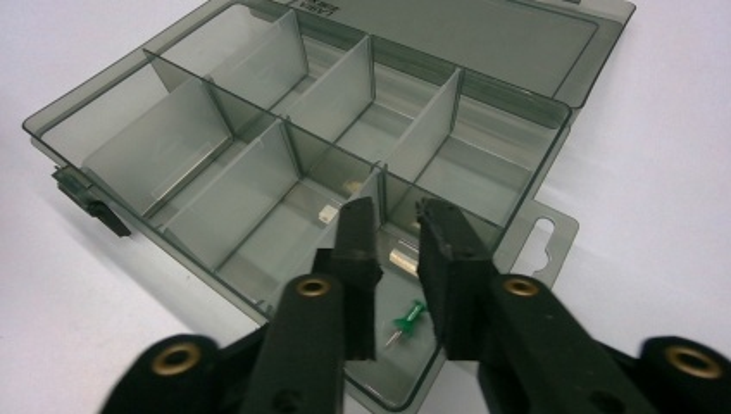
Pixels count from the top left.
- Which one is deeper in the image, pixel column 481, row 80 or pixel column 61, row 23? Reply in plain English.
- I think pixel column 61, row 23.
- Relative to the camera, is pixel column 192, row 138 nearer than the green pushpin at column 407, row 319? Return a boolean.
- False
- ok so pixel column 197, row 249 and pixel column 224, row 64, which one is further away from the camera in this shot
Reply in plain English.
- That would be pixel column 224, row 64.
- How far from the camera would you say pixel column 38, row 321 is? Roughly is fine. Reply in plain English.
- Approximately 157 millimeters.
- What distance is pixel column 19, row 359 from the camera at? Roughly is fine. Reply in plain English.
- About 149 millimeters from the camera.
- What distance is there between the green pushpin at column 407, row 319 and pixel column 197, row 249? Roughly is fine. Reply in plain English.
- Looks like 86 millimeters.
